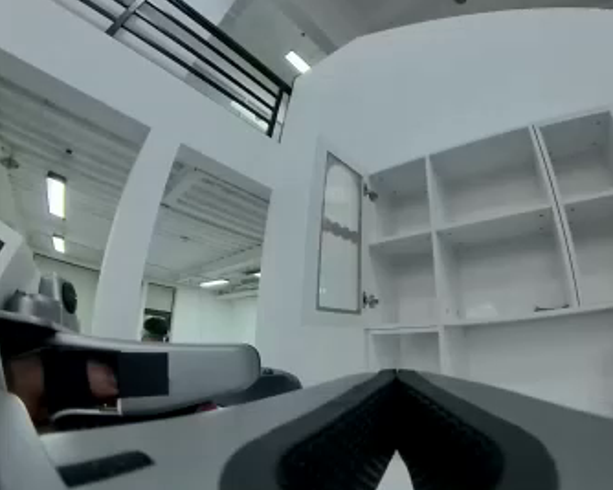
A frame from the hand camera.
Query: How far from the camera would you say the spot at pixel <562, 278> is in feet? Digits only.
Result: 2.2
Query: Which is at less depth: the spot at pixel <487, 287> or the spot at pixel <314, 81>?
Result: spot at pixel <487, 287>
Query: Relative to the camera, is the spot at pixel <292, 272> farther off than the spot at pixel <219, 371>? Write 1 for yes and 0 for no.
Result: 1
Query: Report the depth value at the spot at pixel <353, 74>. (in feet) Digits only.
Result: 6.7
